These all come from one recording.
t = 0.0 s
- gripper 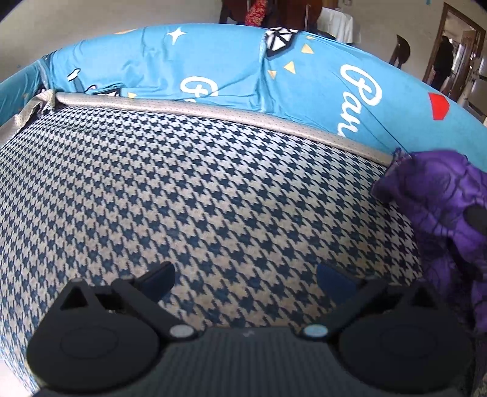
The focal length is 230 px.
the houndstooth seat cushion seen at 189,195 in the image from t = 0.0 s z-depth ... 262 millimetres.
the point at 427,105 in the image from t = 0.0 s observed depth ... 285 millimetres.
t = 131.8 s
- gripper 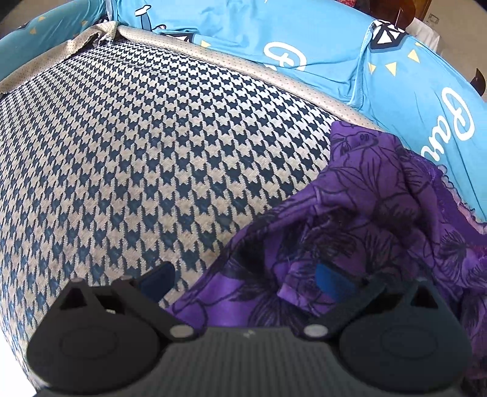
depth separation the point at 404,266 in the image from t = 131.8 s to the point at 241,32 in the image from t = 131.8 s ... 141 millimetres.
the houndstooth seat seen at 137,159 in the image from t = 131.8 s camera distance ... 213 millimetres.
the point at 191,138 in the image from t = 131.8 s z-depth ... 234 millimetres.
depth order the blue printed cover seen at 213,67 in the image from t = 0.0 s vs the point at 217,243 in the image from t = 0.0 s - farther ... The blue printed cover seen at 213,67 in the image from t = 0.0 s.
